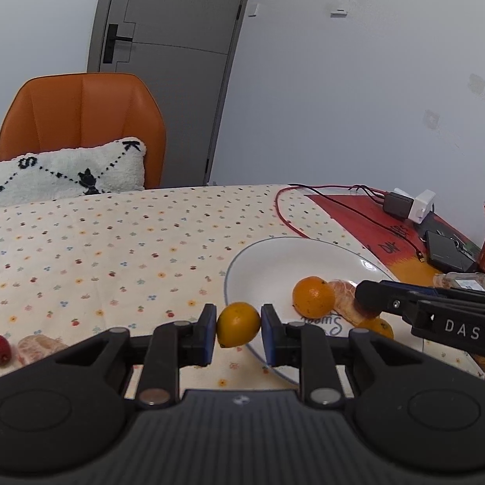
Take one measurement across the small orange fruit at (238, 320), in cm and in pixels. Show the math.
Actual size: about 2.1 cm
Edges: (238, 302), (238, 346)
Size in the image = 346 - 302 = 44 px
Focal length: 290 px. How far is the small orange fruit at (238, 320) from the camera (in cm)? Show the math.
Depth = focal length * actual size / size in the image = 290 * 2.1 / 44 = 13.8 cm
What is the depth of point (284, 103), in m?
1.285
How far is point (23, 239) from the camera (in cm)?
28.7
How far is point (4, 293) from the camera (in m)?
0.216
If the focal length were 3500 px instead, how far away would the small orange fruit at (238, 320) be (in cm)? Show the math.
Depth = focal length * actual size / size in the image = 3500 * 2.1 / 44 = 167.0 cm
